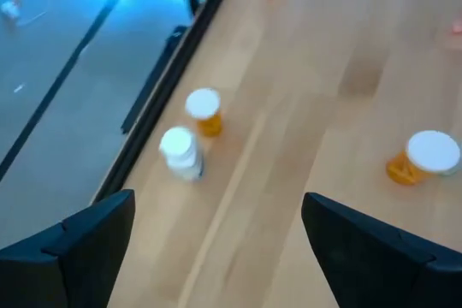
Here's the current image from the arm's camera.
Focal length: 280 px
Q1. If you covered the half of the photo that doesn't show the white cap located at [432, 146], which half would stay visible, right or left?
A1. right

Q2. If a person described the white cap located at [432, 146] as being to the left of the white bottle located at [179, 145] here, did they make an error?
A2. yes

